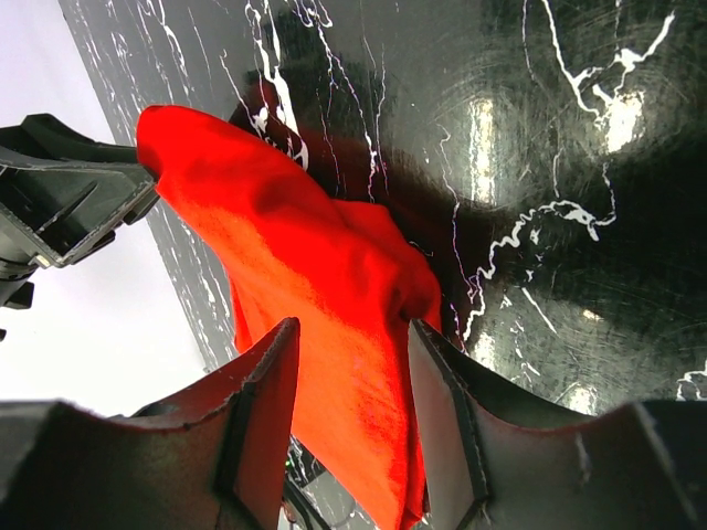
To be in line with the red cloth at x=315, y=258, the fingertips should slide 1.4 cm to the left.
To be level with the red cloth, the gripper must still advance 2.8 cm.
